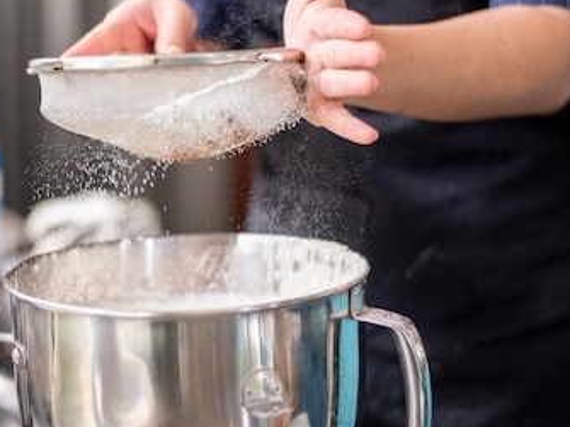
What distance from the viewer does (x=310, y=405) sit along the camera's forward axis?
2.77 ft

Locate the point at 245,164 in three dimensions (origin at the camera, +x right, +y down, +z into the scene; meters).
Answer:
(-0.03, -0.04, 0.93)

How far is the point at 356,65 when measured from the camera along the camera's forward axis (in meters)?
0.88

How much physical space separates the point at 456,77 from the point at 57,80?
41 cm

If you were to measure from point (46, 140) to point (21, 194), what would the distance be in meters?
0.09

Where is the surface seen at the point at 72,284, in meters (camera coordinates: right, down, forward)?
(-0.18, 0.06, 0.98)

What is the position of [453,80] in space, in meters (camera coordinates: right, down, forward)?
(0.16, -0.13, 1.12)

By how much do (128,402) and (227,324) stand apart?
9 cm

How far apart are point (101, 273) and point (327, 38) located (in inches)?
11.3

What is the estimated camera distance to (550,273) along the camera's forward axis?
4.42ft

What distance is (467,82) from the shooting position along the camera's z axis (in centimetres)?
114

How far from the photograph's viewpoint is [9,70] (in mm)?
3465

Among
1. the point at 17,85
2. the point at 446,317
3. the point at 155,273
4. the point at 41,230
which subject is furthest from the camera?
the point at 17,85

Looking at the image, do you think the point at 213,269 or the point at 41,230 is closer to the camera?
the point at 213,269

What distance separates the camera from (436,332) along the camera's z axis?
4.34 ft

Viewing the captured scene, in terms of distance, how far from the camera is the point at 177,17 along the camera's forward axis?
3.63 ft

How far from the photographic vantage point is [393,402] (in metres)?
1.33

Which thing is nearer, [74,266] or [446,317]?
[74,266]

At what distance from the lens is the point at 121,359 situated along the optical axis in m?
0.80

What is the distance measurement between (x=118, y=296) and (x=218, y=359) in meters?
0.24

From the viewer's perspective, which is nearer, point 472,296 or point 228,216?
point 228,216

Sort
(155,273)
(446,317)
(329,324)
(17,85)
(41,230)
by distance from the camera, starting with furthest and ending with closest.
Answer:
(17,85) → (41,230) → (446,317) → (155,273) → (329,324)

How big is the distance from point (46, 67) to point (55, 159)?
0.07 meters
